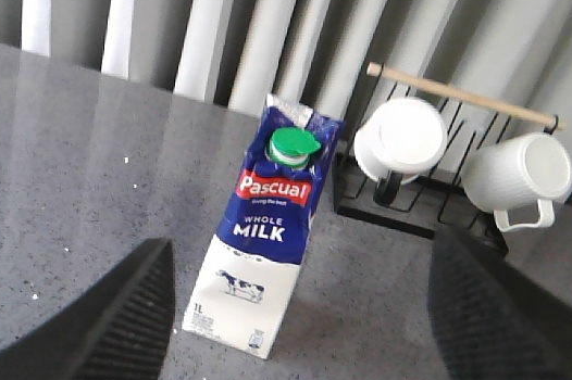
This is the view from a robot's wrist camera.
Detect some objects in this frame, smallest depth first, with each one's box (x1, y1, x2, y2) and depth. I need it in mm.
blue milk carton: [182, 96, 343, 358]; 394 mm
white mug: [353, 98, 447, 185]; 579 mm
black dish rack: [333, 63, 564, 255]; 750 mm

